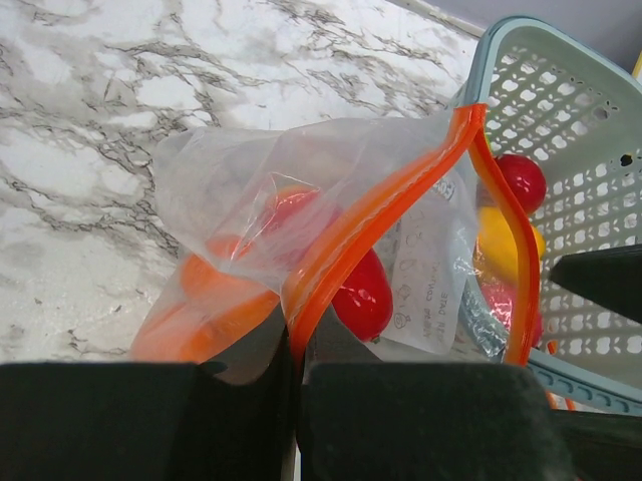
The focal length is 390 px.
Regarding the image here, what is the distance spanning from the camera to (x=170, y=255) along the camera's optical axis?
335 mm

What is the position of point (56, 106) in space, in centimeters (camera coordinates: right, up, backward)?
(-23.4, 12.1, -33.9)

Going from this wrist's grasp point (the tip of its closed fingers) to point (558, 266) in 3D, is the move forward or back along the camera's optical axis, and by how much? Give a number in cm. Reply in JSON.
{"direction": "forward", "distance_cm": 3.8}

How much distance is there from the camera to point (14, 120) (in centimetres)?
32.4

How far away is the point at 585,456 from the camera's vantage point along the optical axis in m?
0.109

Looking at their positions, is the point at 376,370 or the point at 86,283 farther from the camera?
the point at 86,283

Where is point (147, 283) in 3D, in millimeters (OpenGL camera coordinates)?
(-146, -31, -323)

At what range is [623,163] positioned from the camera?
1.141 ft

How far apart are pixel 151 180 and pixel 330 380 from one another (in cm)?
35.8

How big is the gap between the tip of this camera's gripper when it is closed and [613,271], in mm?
140

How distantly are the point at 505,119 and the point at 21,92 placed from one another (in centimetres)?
44.4

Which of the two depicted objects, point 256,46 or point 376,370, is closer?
point 376,370

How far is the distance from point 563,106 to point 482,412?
41.8 centimetres

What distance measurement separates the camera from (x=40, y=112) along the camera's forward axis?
333 millimetres

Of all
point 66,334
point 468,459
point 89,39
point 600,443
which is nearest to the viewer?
point 468,459

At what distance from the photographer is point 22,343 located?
28.2cm

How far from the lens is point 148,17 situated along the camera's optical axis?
39.6 centimetres

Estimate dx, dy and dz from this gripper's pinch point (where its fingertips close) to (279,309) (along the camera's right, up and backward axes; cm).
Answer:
(-0.6, 0.0, 3.3)

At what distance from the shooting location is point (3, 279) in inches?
11.38

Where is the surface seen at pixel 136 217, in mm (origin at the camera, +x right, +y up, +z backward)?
(-161, 24, -334)

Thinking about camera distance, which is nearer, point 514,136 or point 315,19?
point 514,136

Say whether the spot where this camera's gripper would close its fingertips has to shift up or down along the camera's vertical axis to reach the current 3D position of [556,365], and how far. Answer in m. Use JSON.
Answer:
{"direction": "down", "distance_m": 0.049}

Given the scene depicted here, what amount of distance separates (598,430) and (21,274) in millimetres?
358

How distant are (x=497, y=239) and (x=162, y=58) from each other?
37.3 cm

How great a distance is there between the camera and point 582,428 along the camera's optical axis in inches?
4.27

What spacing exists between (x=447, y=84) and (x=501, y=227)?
0.243 m

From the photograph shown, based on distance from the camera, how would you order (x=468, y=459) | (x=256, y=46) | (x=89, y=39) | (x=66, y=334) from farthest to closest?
1. (x=256, y=46)
2. (x=89, y=39)
3. (x=66, y=334)
4. (x=468, y=459)
